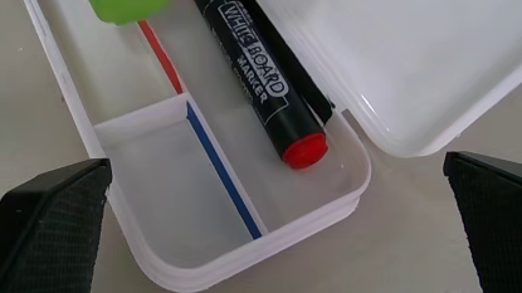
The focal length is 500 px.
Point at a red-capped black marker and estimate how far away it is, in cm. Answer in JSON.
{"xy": [296, 135], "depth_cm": 16.2}
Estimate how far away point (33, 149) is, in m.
0.170
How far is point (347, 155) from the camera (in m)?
0.168
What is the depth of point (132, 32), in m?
0.196
